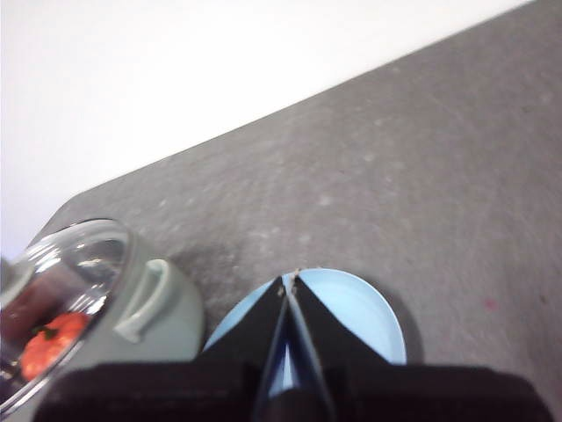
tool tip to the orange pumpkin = 0.343 m
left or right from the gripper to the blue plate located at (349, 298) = right
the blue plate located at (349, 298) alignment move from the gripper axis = right by 0.058 m, down by 0.139 m
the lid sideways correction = left by 0.262 m
